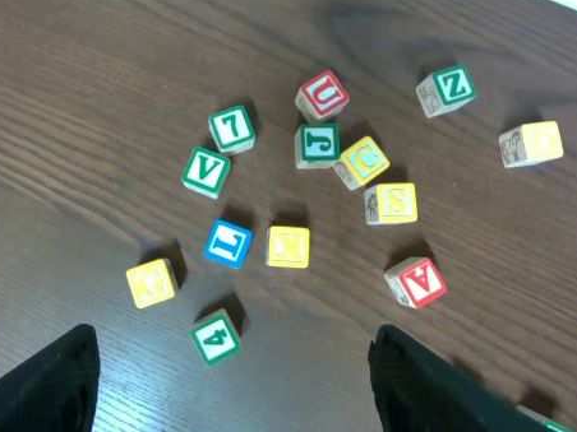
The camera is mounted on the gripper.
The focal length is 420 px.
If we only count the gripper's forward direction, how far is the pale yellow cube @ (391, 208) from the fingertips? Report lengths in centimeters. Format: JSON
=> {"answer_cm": 21.6}
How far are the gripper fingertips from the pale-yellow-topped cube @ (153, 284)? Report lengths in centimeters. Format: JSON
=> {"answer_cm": 22.5}
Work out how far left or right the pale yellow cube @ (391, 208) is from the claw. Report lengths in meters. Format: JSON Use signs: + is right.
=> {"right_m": 0.124}
